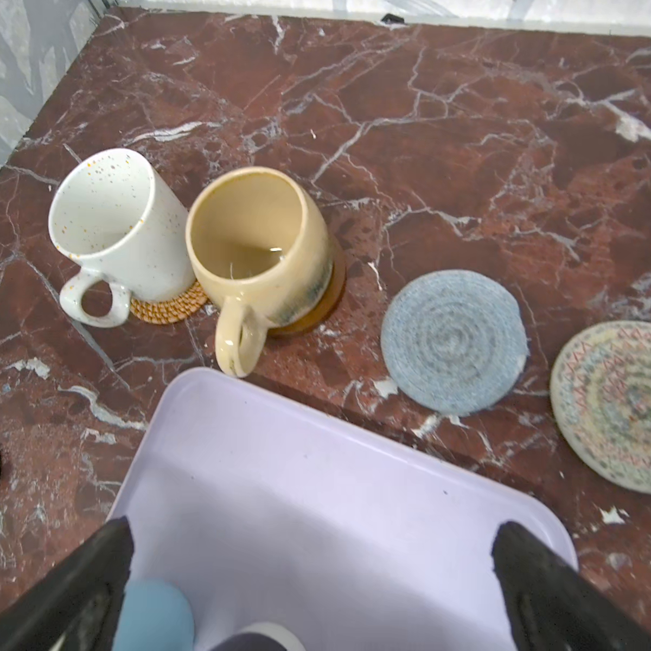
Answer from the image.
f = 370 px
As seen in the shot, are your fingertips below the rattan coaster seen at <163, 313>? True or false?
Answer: True.
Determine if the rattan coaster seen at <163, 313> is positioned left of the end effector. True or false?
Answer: True.
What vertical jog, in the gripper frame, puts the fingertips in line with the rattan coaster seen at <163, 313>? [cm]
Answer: down: 5.7
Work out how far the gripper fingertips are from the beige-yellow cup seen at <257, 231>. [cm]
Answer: 24.3
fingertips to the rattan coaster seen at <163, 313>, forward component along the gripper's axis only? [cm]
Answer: 25.5
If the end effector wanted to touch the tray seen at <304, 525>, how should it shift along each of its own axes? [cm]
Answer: right: 0.1, then down: 15.1, then forward: 11.5
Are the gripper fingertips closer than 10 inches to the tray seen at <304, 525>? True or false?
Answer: True.
